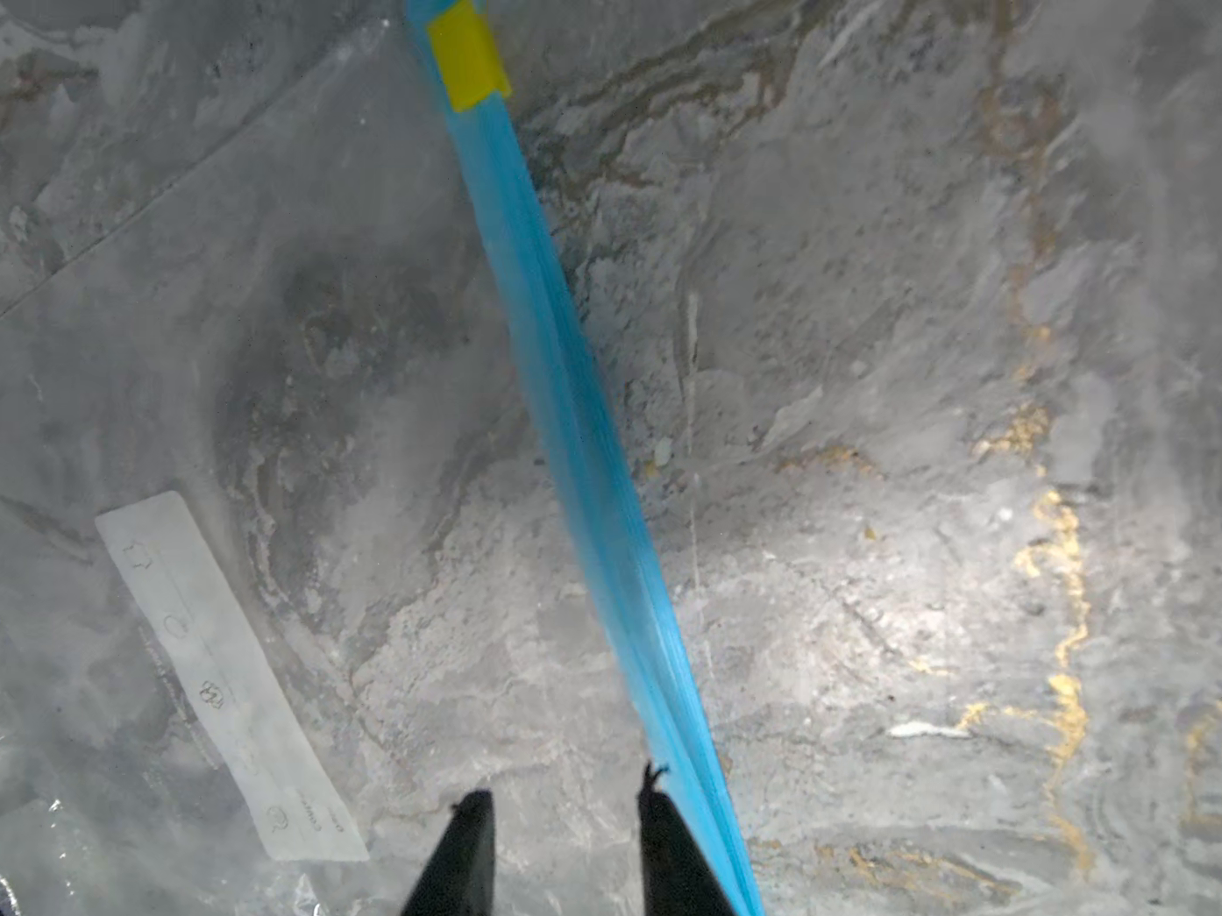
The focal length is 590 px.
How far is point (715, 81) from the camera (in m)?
0.100
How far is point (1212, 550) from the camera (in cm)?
9.8
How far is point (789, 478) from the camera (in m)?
0.118
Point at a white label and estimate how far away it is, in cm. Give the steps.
Pixel: (155, 542)
Endpoints: (135, 504), (322, 859)
Apparent size = √((322 - 135)² + (859 - 504)²) = 401 px
Real size ≈ 14.0 cm
Depth = focal length · real size / apparent size = 590 · 14.0 / 401 = 20.6 cm
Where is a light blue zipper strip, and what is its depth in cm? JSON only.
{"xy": [552, 352], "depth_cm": 12.3}
